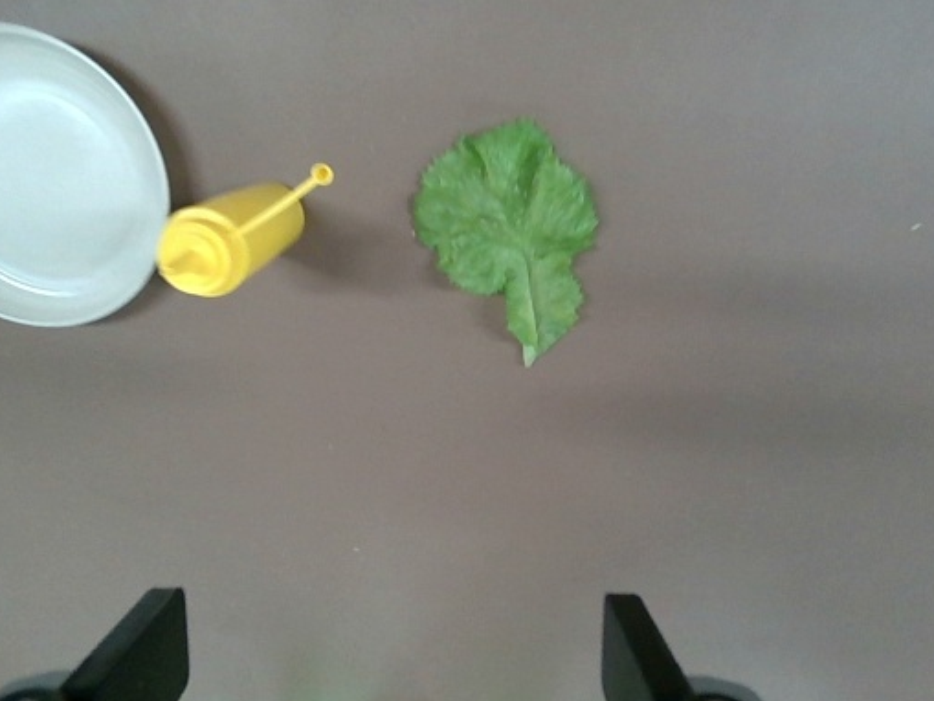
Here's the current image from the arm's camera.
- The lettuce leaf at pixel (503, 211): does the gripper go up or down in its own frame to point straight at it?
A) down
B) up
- B
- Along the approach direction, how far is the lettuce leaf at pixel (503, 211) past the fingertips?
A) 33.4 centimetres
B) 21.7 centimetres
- A
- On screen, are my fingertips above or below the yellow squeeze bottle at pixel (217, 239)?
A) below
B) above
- A
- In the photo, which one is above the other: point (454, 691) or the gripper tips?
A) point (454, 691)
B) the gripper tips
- B
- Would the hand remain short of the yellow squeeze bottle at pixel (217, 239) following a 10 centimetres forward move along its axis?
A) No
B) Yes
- B
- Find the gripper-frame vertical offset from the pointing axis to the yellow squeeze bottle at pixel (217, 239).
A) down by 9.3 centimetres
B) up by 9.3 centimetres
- B
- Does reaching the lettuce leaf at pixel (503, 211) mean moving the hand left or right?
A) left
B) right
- B
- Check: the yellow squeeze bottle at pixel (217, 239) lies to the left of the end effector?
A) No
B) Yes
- B
